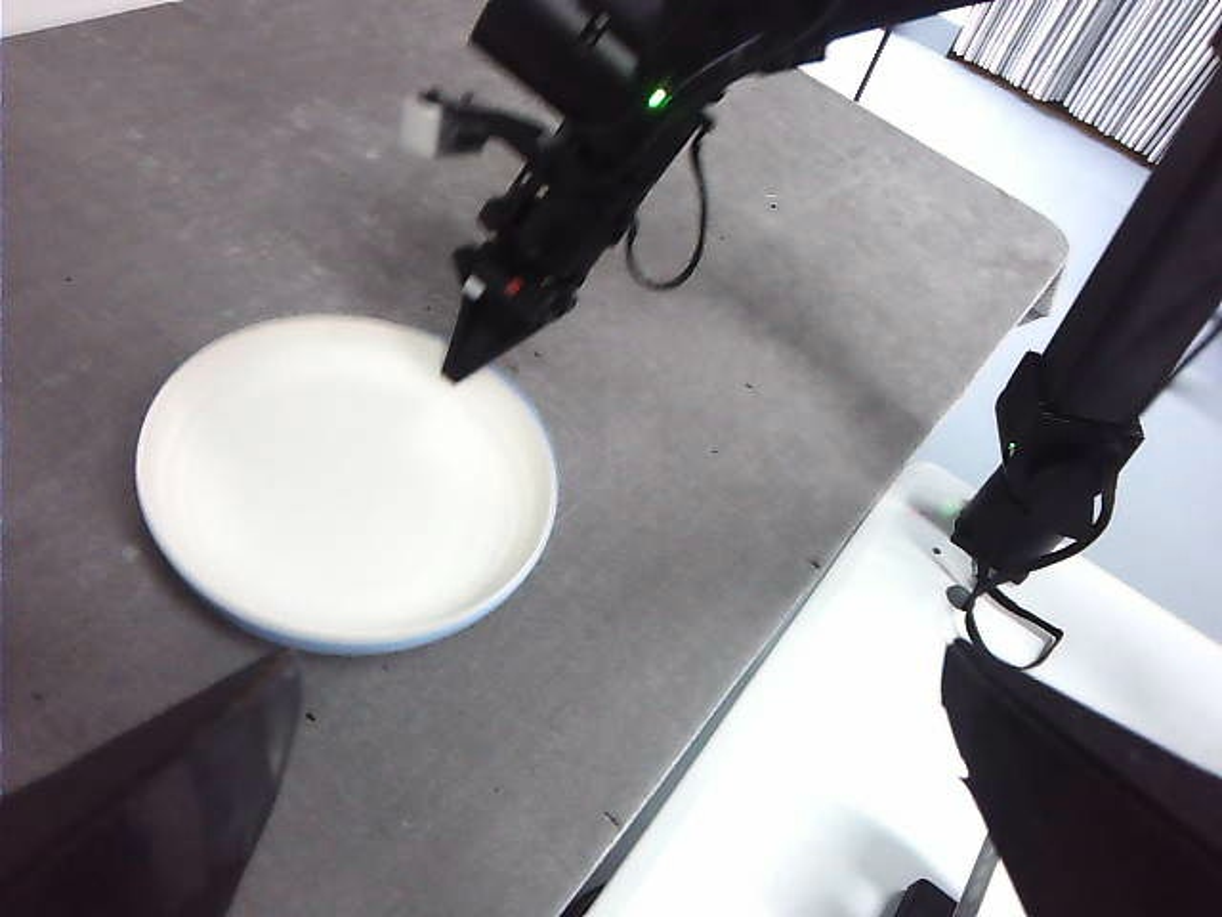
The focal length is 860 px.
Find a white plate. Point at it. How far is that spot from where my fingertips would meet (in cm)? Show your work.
Where the fingertips would meet: pixel (632, 667), depth ≈ 12.3 cm
White plate: pixel (354, 501), depth ≈ 50.2 cm
Forward = object depth - fingertip depth = 50.2 - 12.3 = 37.9 cm
Right of the fingertips ≈ -15.8 cm
Down from the fingertips ≈ -0.5 cm
Distance = √(forward² + right² + down²) = √(37.9² + (-15.8)² + (-0.5)²) = 41.1 cm
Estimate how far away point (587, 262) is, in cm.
49.6
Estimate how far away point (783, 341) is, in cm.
71.7
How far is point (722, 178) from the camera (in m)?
0.85
